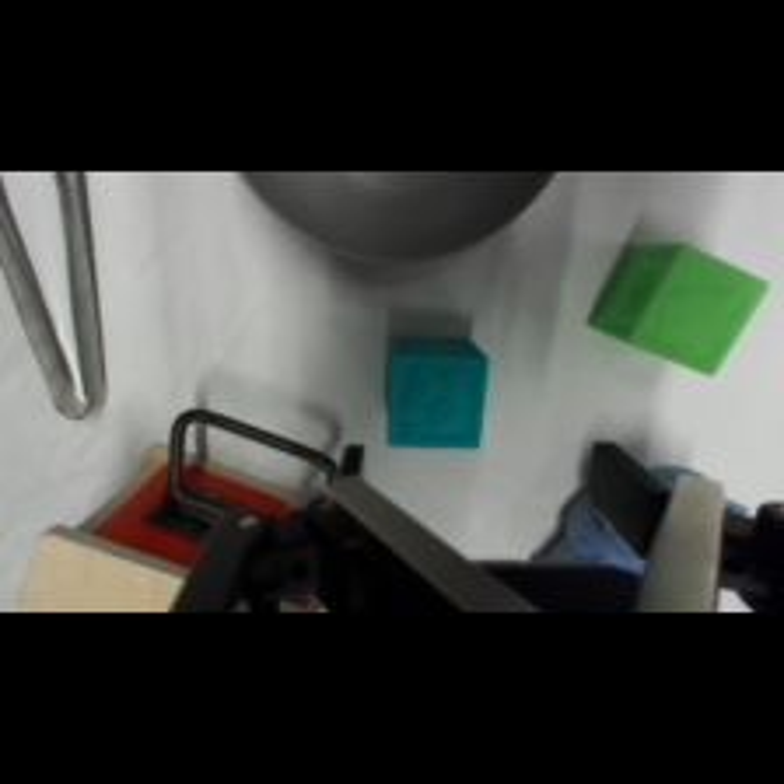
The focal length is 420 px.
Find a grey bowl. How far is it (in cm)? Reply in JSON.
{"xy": [372, 215], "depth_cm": 24.1}
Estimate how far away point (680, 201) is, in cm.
26.0
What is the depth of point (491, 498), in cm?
32.1
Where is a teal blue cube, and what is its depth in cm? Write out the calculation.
Pixel: (435, 390)
Edges: (390, 395), (484, 395)
Span in the image = 484 - 390 = 94 px
Real span ≈ 5.4 cm
Distance from the camera = focal length × real span / span in the image = 420 × 5.4 / 94 = 24.1 cm
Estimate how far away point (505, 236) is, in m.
0.265
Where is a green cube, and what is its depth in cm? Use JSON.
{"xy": [687, 306], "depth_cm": 23.1}
